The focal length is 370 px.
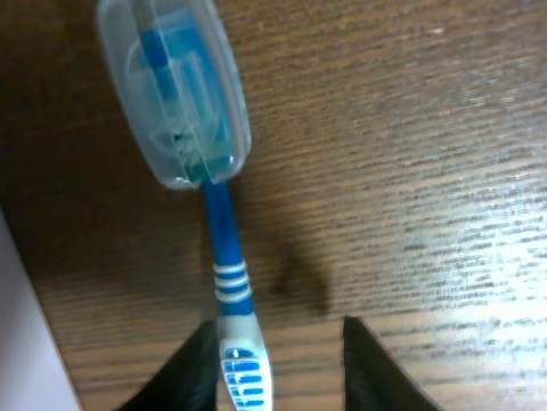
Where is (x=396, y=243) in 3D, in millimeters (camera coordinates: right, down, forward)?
(32, 10, 98)

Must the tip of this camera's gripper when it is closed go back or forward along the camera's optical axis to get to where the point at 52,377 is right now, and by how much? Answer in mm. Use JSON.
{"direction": "forward", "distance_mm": 18}

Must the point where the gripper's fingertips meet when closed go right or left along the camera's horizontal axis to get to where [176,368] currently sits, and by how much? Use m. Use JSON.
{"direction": "left", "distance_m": 0.017}

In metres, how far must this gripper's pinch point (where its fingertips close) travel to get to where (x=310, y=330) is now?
0.019

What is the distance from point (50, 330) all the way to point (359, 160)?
0.346ft

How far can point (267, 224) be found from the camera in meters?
0.097

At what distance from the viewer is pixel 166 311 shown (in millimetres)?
109

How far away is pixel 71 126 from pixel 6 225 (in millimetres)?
36

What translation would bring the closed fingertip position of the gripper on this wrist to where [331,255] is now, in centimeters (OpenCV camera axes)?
(1.7, -2.1, 0.5)

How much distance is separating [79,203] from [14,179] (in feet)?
0.058

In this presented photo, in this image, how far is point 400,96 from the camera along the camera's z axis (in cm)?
8.5

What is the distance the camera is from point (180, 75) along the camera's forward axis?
0.074 metres

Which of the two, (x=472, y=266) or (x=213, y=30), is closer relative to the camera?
(x=213, y=30)

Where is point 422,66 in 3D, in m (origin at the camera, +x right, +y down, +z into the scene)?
(0.033, -0.031, 0.082)

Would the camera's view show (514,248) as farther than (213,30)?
Yes

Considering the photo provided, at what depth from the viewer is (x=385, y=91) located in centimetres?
8.4

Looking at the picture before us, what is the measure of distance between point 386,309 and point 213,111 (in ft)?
0.238

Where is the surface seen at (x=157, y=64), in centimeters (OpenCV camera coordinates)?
(-2.3, -2.8, 7.3)

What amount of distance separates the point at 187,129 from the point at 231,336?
55 millimetres

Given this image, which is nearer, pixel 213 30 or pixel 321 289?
pixel 213 30

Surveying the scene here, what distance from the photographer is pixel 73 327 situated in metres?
0.113

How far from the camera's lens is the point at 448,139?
0.287 ft

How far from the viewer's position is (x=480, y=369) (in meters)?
0.112

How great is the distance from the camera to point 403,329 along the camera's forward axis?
108mm

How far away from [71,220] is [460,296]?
0.358 feet
